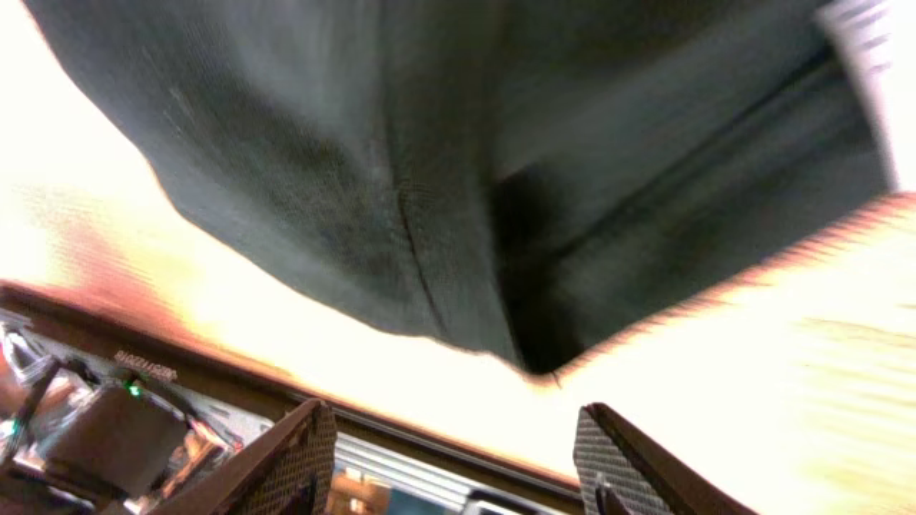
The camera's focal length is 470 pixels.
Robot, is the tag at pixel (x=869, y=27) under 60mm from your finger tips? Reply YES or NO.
NO.
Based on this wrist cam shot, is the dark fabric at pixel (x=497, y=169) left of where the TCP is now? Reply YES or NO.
NO.
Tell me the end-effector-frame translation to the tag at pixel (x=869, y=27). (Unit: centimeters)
Right: 8.6cm / up: 7.4cm / forward: 3.5cm.
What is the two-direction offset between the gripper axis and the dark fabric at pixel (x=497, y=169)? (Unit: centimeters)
Right: 1.3cm / up: 3.5cm.
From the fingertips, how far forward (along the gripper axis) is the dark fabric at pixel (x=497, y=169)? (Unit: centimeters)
7.2cm.
